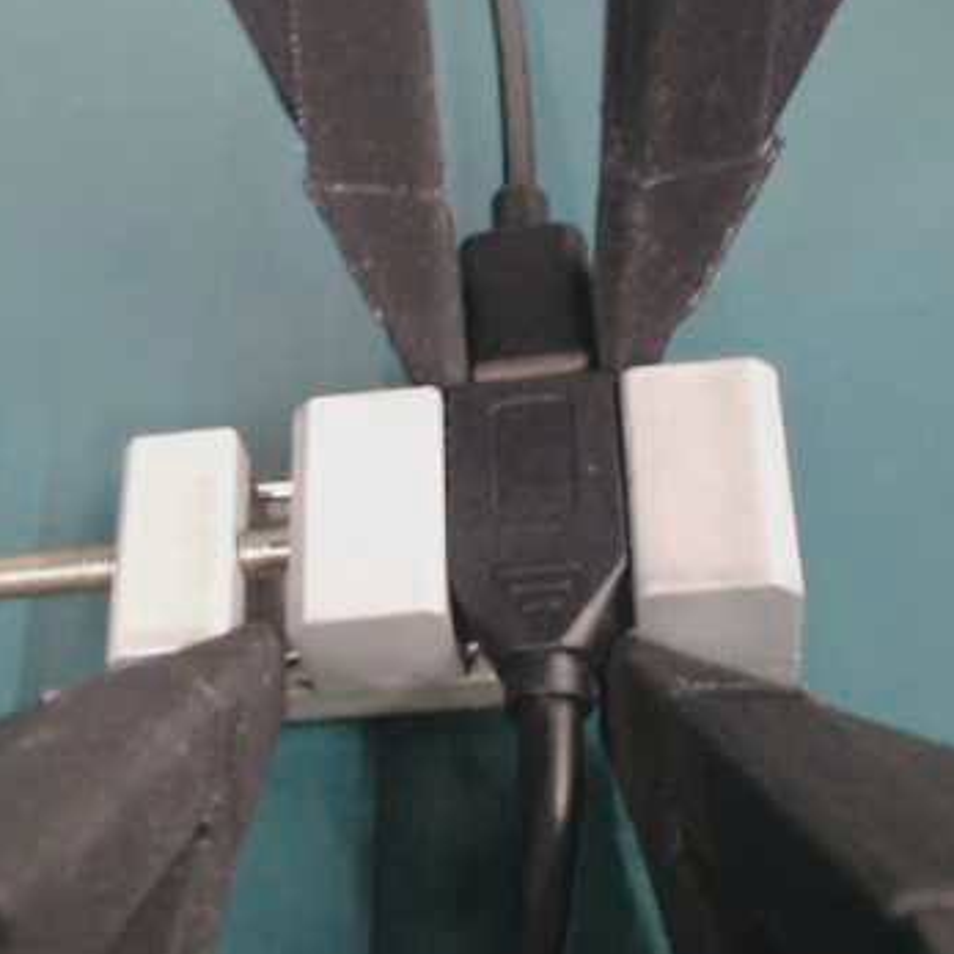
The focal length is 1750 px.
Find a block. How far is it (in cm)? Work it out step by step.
Position in the image: (707, 474)
Endpoints: (629, 529), (794, 519)
Apparent size = √((794 − 629)² + (529 − 519)²) = 165 px
Real size ≈ 1.5 cm
Distance from the camera = focal length × real size / apparent size = 1750 × 1.5 / 165 = 15.9 cm
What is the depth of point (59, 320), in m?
0.204
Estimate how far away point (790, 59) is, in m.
0.140
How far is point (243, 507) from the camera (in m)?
0.168
